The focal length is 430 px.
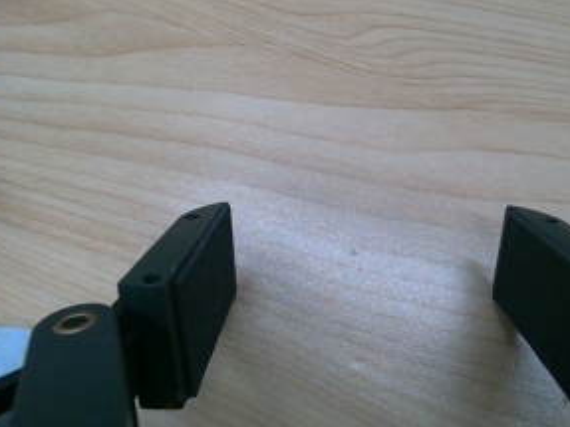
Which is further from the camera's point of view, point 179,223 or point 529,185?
point 529,185

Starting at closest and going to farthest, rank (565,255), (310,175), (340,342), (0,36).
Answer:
1. (565,255)
2. (340,342)
3. (310,175)
4. (0,36)

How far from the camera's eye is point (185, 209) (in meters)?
0.118

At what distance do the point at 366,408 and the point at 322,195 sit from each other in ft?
0.177

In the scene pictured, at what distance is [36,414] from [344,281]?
0.069 metres

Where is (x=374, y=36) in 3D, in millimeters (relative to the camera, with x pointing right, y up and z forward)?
(31, 61, 147)

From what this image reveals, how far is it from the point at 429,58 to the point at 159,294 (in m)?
0.119

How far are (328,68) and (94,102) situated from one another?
0.074 m

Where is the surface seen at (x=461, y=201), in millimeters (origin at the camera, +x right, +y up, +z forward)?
(48, 3, 112)

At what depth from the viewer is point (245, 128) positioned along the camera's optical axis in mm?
131

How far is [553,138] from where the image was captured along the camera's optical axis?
12.0 cm

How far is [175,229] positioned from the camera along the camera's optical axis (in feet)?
0.271

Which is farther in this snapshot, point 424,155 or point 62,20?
point 62,20

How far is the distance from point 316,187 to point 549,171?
66mm

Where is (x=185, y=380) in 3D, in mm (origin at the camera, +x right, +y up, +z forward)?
(-15, -26, 70)

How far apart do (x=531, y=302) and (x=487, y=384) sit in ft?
0.083

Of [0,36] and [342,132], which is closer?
[342,132]

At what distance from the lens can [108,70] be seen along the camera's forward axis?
0.148m

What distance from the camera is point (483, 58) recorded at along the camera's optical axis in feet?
0.454

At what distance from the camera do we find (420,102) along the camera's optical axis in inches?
5.15

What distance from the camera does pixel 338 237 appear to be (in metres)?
0.110

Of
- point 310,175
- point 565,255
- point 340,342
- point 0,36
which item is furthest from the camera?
point 0,36

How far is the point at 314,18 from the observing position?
0.505 feet
